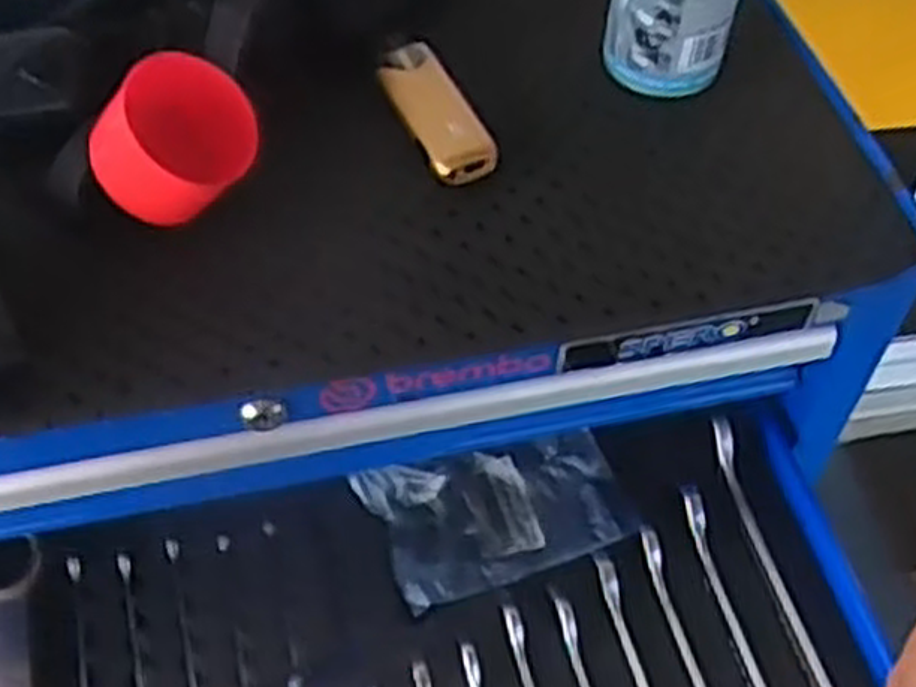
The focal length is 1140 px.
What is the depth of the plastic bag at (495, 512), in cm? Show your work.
Edge pixels: (389, 553), (614, 475)
Physical size parallel to the image plane ≈ 13.4 cm
Size in the image = sqrt((614 - 389)^2 + (553 - 475)^2) = 238 px
Distance from the camera = focal length * physical size / size in the image = 1140 * 13.4 / 238 = 64.2 cm
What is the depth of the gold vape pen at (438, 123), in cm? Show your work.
Edge pixels: (396, 47), (477, 180)
Physical size parallel to the image plane ≈ 8.1 cm
Size in the image = sqrt((477 - 396)^2 + (180 - 47)^2) = 156 px
Distance from the camera = focal length * physical size / size in the image = 1140 * 8.1 / 156 = 59.2 cm
